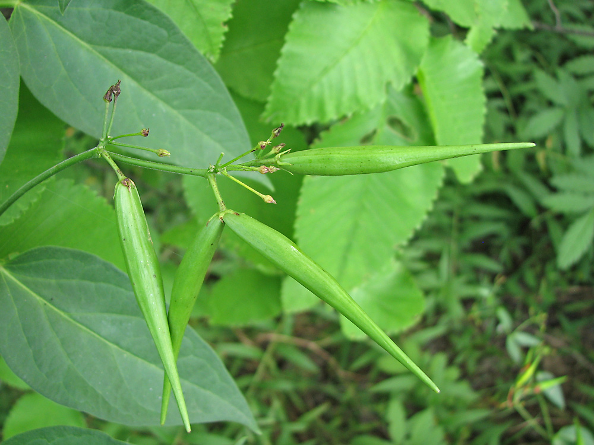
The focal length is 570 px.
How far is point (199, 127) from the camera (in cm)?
16.7
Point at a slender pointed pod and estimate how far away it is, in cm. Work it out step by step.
Location: (379, 156)
Opposite edges: (279, 165), (534, 144)
Size in pixels = √((534 − 279)² + (165 − 144)²) = 256 px
Physical size ≈ 5.5 cm
Depth = focal length × physical size ÷ size in pixels = 570 × 5.5 ÷ 256 = 12.2 cm
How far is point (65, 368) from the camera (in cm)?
15.7
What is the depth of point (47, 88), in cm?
16.2
